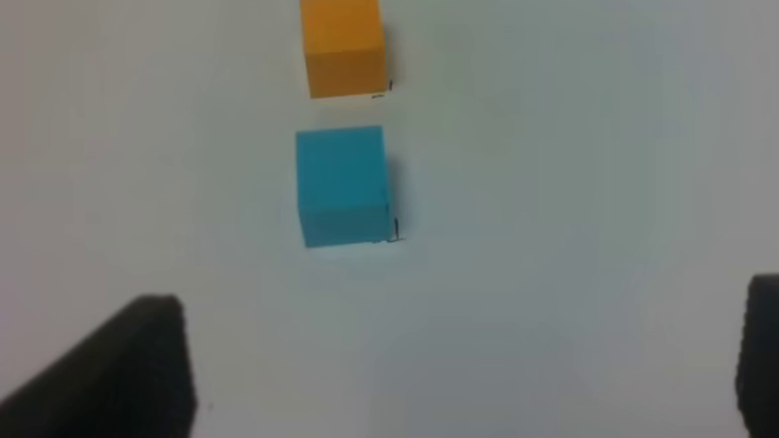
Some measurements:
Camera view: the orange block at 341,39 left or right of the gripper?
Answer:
Left
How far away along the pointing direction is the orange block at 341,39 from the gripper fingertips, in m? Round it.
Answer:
About 0.28 m
